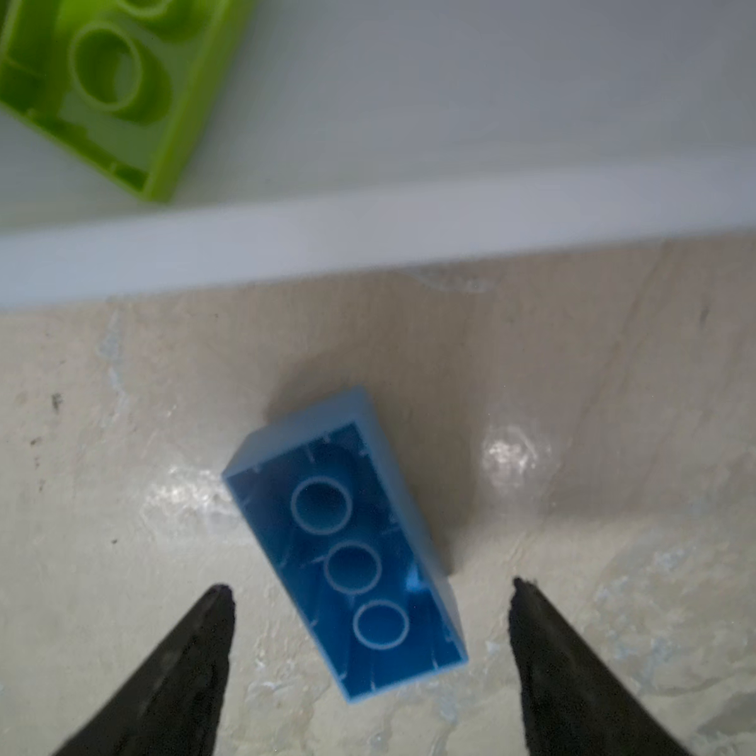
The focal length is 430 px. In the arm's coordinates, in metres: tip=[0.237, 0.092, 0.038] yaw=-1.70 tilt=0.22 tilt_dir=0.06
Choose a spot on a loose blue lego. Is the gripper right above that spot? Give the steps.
Loose blue lego: pixel (349, 556)
Where the gripper would land: (367, 604)
Gap right in the image: about -0.004 m
Gap up in the image: about 0.010 m
Image right, in the arm's axes = (cos(yaw), sin(yaw)) = (cos(-1.70), sin(-1.70)) = (-0.129, -0.992)
Image up, in the arm's axes = (-sin(yaw), cos(yaw)) = (0.992, -0.129)
Move = gap right * image right + gap up * image up = -0.004 * (-0.129, -0.992) + 0.010 * (0.992, -0.129) = (0.010, 0.003) m
New position = tip + move = (0.237, 0.092) + (0.010, 0.003) = (0.247, 0.095) m
Length of the move = sqrt(0.010^2 + 0.003^2) = 0.010 m
Lined up (within 0.02 m)? 0.010 < 0.02, so yes
